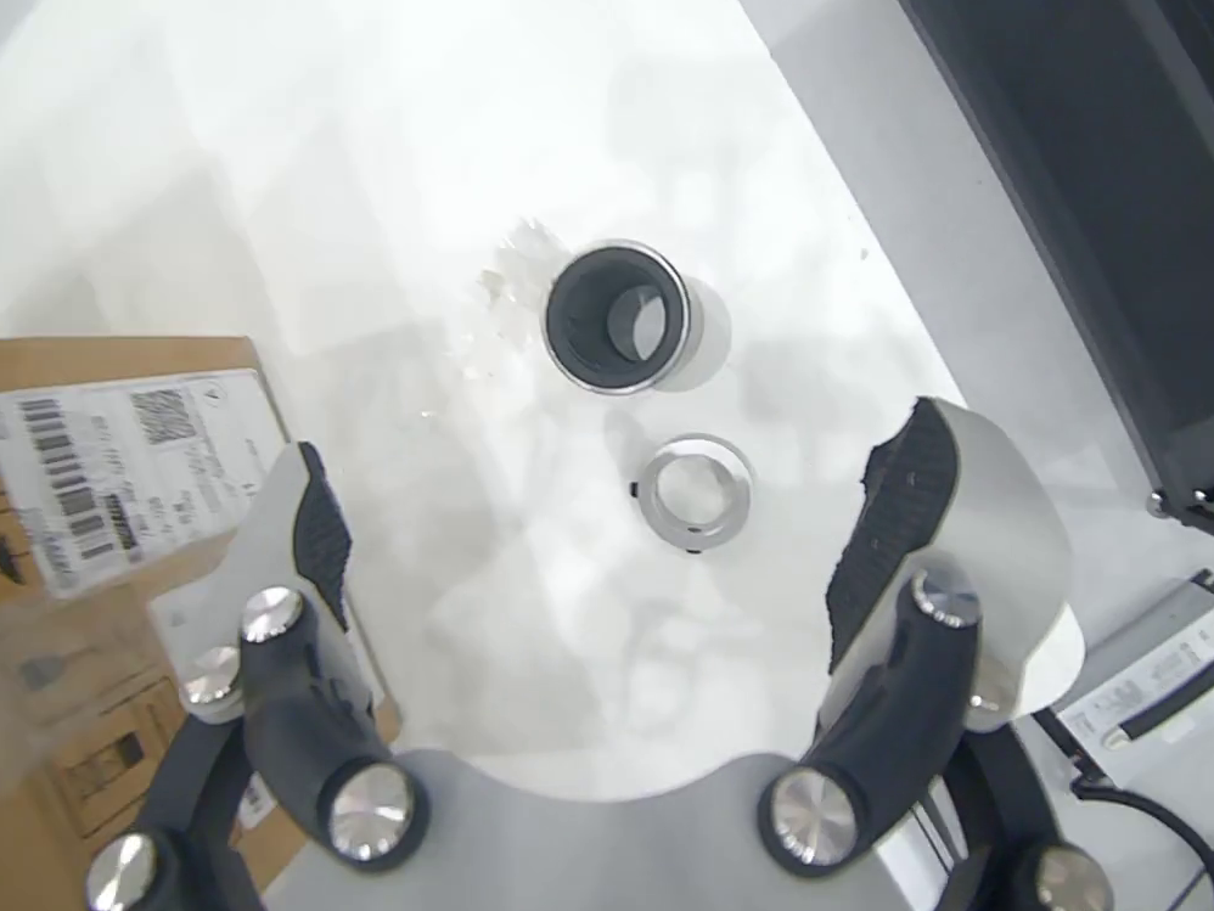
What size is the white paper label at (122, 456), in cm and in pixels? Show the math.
Physical span ≈ 12.1 cm
Edges: (10, 501), (269, 399)
Span in pixels = √((269 − 10)² + (501 − 399)²) = 278 px
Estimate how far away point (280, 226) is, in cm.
30.1
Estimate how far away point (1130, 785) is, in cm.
68.6
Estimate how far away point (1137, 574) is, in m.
0.686
